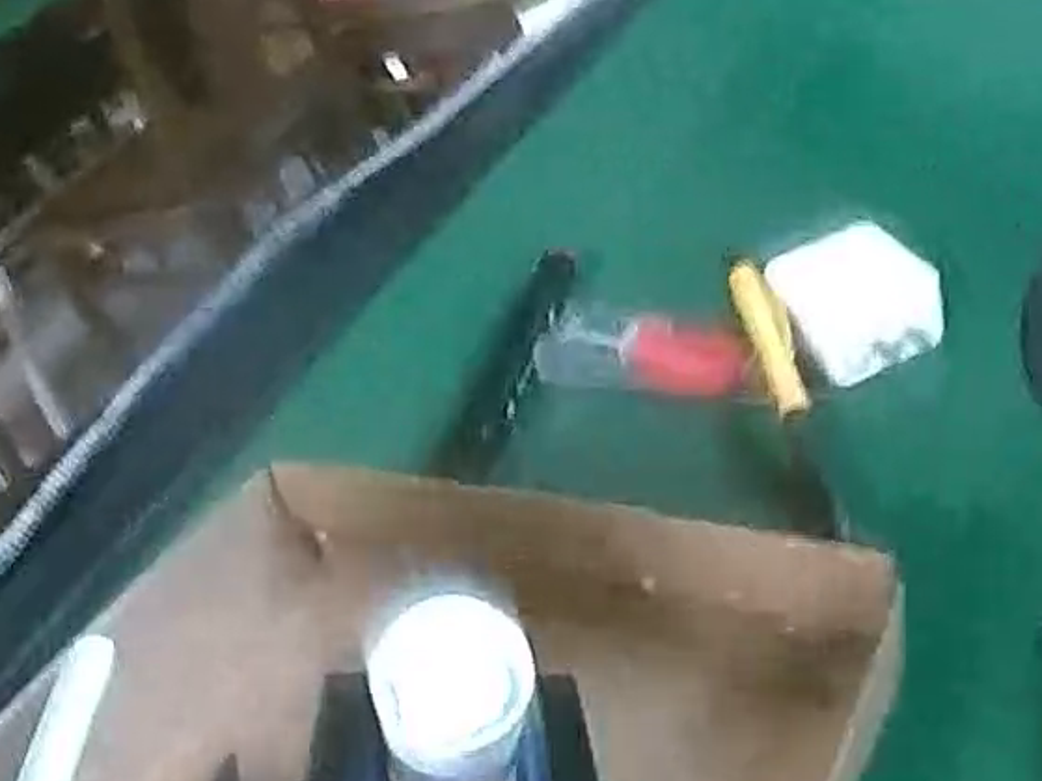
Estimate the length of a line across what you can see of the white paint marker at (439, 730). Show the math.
True size ≈ 1.5 cm
Endpoints: (387, 745), (534, 705)
Size in the image = sqrt((534 - 387)^2 + (745 - 705)^2) = 152 px
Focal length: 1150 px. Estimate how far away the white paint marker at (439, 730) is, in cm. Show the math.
Distance from the camera = focal length * true size / size in the image = 1150 * 1.5 / 152 = 11.3 cm
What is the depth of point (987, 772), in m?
0.213
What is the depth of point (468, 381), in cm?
38.1
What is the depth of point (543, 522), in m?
0.270
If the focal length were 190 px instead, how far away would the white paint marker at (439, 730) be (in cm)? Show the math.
Distance from the camera = focal length * true size / size in the image = 190 * 1.5 / 152 = 1.9 cm
